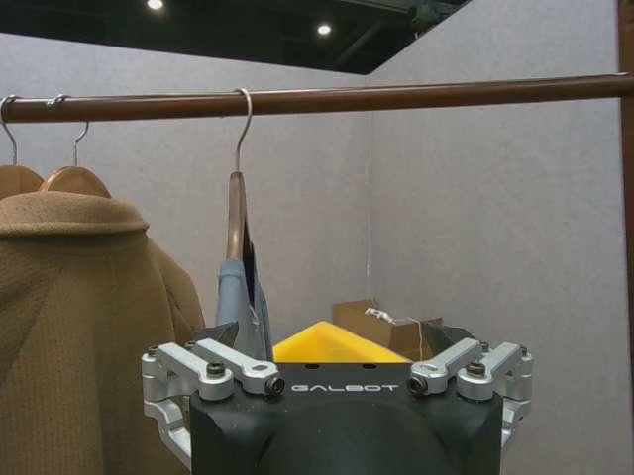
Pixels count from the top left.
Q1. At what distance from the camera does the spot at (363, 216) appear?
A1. Around 129.5 centimetres.

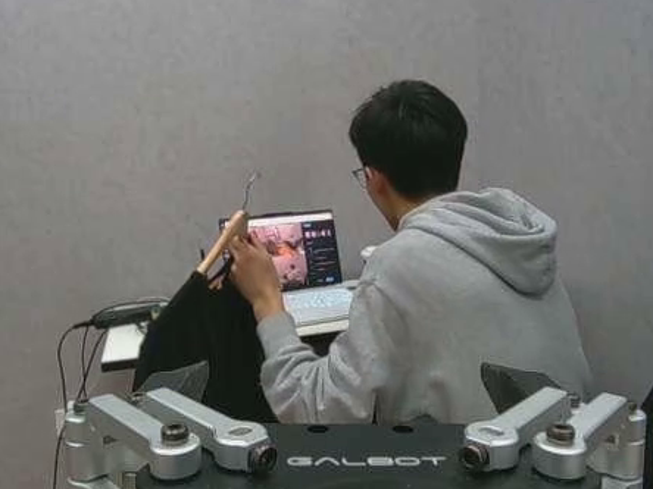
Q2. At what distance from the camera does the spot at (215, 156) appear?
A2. Around 175.5 centimetres.

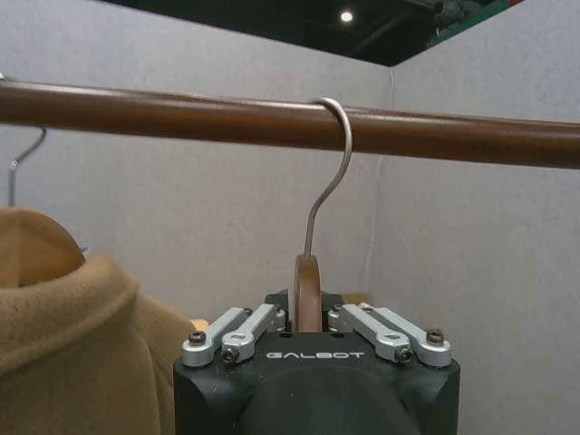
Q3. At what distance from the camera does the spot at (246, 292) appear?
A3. Around 97.1 centimetres.

